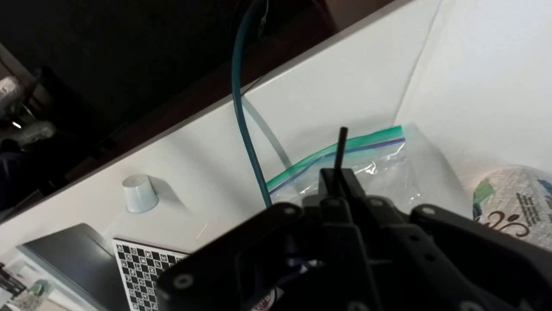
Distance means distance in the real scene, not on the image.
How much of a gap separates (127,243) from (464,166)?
65.2 cm

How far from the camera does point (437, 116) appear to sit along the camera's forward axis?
278 mm

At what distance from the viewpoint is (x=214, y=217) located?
0.505 meters

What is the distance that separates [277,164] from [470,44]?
0.749 ft

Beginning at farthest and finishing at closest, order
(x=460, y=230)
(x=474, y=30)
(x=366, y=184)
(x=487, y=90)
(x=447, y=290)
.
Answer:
(x=366, y=184)
(x=487, y=90)
(x=474, y=30)
(x=460, y=230)
(x=447, y=290)

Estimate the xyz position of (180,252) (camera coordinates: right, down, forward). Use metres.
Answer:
(-0.188, 0.185, 0.609)

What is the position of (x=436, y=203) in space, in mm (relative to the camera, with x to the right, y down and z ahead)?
(165, 49, 332)

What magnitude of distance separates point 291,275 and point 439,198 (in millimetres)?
264

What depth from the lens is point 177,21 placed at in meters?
1.232

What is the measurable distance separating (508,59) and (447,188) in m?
0.133

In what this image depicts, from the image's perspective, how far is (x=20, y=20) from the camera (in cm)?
132.1

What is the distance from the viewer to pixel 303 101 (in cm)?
31.7

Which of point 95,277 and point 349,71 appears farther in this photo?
point 95,277

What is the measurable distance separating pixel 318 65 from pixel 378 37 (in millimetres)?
57

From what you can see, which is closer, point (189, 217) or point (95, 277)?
point (189, 217)

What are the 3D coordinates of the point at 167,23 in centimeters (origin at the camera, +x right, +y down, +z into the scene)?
(-43.8, -52.2, 124.6)

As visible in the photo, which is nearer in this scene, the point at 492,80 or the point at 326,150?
the point at 492,80

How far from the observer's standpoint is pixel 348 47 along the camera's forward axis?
0.268m

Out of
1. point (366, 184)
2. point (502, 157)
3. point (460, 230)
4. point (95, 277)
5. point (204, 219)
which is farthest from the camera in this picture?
point (95, 277)

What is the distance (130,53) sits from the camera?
1338 millimetres

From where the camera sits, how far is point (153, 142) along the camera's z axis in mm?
443

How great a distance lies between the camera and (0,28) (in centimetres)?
134.8

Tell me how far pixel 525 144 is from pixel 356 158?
140 mm
